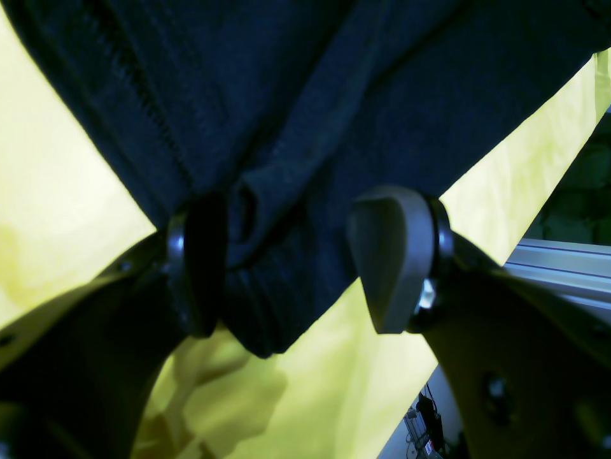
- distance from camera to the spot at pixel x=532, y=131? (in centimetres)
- 31.0 cm
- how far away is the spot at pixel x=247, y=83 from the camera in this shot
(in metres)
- 0.134 m
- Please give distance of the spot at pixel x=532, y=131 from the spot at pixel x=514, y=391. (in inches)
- 12.5 in
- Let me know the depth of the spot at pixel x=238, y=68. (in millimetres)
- 132 mm
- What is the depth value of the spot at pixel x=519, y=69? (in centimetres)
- 27.0 cm
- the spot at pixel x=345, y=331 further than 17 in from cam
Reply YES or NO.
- NO
